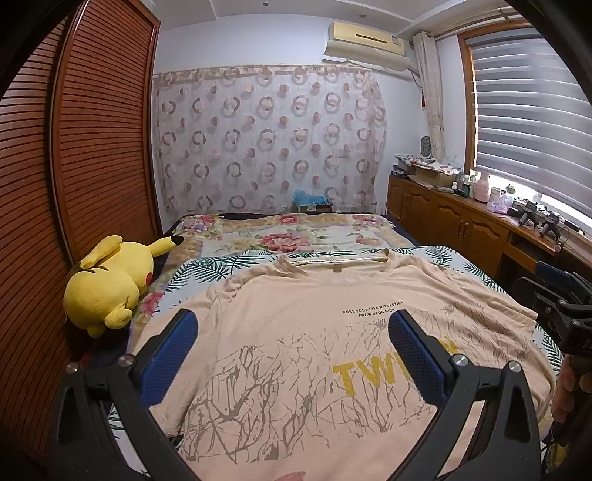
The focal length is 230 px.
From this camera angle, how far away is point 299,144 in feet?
6.465

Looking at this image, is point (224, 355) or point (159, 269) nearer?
point (224, 355)

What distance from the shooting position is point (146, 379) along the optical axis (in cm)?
5.5

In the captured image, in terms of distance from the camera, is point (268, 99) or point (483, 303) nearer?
point (483, 303)

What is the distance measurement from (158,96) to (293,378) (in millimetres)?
2397

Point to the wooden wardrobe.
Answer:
(93, 148)

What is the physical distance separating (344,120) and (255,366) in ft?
7.231

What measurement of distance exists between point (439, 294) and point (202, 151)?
209.4 centimetres

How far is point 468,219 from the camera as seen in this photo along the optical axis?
121.7 cm

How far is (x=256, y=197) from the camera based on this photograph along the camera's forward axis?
211.3 centimetres

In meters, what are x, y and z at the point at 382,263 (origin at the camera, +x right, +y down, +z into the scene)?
(0.182, 0.035, 0.443)

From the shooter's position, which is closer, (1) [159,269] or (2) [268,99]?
(1) [159,269]

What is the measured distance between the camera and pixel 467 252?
1227 mm

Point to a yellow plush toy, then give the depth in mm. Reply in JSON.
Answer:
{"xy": [107, 285], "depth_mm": 451}

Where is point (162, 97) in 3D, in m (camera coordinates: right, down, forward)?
(-1.231, -1.394, 1.537)

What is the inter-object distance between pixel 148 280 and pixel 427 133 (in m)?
2.642

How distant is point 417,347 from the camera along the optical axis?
0.248ft

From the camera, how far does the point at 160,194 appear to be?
1.928 meters

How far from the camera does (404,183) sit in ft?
6.434
